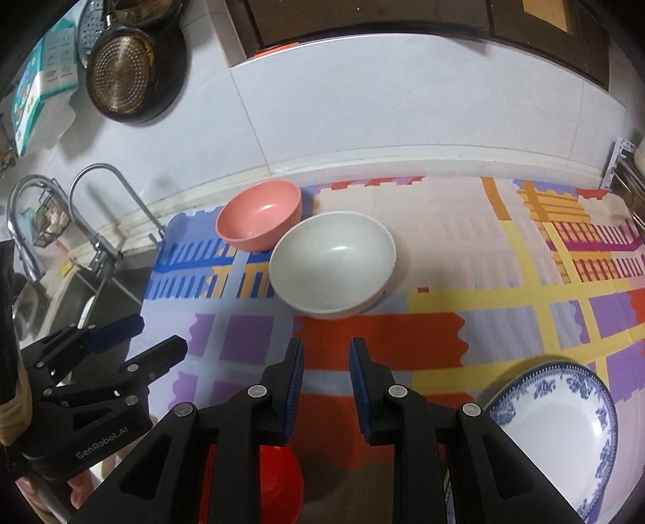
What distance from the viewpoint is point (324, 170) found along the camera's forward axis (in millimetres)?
370

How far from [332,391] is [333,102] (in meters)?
0.359

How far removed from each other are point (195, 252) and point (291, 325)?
24.1 cm

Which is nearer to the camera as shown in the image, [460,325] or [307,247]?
[460,325]

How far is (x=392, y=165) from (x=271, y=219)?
0.671 feet

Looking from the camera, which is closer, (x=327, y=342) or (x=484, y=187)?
(x=327, y=342)

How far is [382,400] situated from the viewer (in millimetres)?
73

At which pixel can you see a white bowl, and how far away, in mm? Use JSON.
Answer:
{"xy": [333, 266], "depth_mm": 299}

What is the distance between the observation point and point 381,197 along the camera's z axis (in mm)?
345

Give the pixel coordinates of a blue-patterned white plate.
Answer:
(560,427)

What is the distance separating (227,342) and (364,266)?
0.605 feet

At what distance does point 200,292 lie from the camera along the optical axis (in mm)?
326

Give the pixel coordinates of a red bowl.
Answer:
(277,476)

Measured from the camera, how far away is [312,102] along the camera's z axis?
0.946 ft

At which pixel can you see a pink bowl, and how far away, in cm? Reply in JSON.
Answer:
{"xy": [259, 222], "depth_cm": 36.3}

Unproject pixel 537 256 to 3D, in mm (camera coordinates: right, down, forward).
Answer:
(279, -28, 240)

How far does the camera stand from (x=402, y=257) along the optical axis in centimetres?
28.5

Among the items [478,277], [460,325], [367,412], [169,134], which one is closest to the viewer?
[367,412]

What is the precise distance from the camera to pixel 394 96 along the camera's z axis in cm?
26.9

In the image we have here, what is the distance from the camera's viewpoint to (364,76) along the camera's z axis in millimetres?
249

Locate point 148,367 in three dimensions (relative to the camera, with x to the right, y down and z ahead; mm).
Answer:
(-96, 49, 102)
